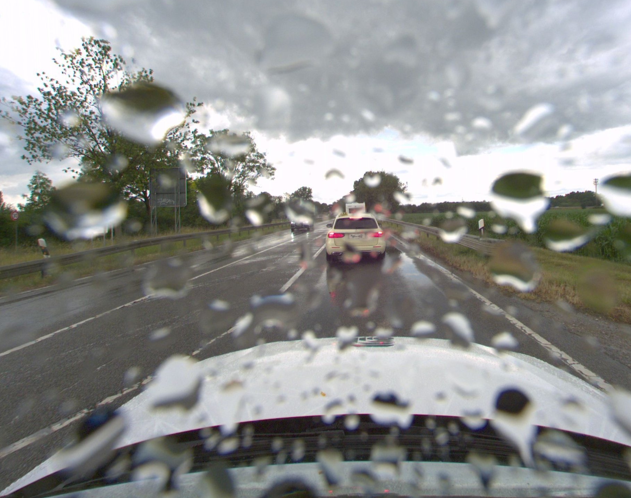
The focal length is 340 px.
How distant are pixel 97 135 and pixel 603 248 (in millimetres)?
30609

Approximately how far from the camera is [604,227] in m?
13.5

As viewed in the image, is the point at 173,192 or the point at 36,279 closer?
the point at 36,279

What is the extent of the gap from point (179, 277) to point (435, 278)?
20.4 feet

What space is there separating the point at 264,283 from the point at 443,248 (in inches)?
257

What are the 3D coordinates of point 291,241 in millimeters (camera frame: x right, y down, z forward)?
(-1245, -494, 19470)

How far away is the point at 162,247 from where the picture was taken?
16.5 metres

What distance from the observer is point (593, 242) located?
13564 mm

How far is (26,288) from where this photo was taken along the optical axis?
30.2 feet

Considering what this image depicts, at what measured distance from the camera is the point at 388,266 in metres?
9.19

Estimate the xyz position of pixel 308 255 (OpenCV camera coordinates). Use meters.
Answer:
(-0.20, 0.18, 12.46)

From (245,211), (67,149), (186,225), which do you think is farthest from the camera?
(245,211)

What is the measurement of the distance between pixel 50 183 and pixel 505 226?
41046 mm

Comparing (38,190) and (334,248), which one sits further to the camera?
(38,190)

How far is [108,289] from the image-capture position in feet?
27.0

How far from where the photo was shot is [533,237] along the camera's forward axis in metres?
18.8

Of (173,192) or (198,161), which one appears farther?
(198,161)

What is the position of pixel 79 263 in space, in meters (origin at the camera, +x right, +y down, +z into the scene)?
(-8.00, 0.40, 13.03)

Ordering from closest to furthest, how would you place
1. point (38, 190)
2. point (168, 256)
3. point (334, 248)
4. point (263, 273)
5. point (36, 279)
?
1. point (263, 273)
2. point (334, 248)
3. point (36, 279)
4. point (168, 256)
5. point (38, 190)

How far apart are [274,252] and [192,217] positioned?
51243mm

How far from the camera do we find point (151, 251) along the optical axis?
16746 mm

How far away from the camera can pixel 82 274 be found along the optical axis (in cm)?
1074

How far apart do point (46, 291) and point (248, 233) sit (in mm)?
19814
